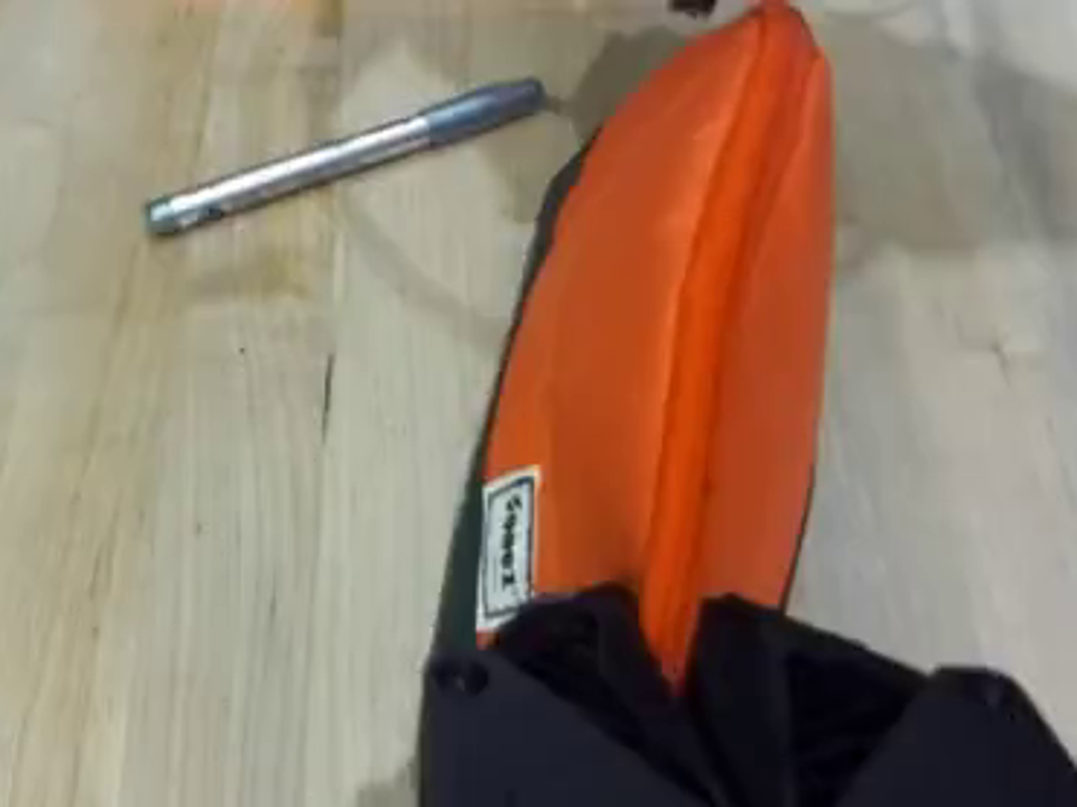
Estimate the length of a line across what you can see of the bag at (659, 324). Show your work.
Physical span ≈ 7.1 cm
Edges: (527, 295), (822, 360)
Apparent span = sqrt((822 - 527)^2 + (360 - 295)^2) = 302 px
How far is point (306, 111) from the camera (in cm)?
36.6
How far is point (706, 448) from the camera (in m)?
0.22
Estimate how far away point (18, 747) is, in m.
0.27
